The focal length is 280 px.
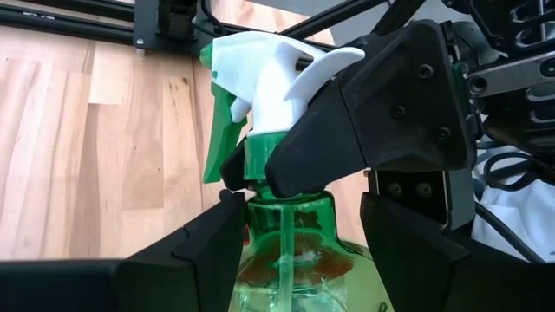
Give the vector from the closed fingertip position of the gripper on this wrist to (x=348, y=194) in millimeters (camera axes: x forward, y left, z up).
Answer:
(342, -100, -39)

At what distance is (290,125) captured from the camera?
9.7 centimetres

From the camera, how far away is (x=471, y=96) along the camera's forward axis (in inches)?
4.24

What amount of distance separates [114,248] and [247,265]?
26.4 cm

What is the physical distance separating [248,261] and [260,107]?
5.7cm

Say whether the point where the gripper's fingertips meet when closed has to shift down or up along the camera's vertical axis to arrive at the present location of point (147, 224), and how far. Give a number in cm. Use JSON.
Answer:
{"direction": "down", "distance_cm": 5.7}

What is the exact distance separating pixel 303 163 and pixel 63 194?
1.045 feet

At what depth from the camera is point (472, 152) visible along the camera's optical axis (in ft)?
0.333

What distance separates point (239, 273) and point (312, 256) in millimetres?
26

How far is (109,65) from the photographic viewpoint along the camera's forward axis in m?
0.381

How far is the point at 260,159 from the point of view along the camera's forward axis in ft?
0.317

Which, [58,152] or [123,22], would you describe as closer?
[58,152]

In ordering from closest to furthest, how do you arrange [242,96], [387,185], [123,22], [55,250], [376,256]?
[376,256] < [242,96] < [387,185] < [55,250] < [123,22]

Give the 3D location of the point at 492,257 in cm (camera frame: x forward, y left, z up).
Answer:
(5.9, -4.5, -2.1)

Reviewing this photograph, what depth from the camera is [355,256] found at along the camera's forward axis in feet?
0.342

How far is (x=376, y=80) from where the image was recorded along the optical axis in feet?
0.331

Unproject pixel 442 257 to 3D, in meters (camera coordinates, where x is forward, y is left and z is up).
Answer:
(0.061, -0.036, -0.022)

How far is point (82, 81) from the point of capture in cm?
35.7

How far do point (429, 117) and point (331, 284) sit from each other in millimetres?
70

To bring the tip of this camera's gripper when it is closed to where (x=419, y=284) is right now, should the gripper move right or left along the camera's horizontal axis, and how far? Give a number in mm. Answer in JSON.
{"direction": "right", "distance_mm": 25}

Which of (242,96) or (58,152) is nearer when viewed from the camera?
(242,96)

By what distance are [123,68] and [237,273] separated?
389 millimetres

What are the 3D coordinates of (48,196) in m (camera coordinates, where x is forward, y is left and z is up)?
(0.292, 0.244, -0.040)

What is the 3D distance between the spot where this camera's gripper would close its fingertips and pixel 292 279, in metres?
0.027

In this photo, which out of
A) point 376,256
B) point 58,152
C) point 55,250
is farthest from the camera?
point 58,152

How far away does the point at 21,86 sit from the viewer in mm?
326
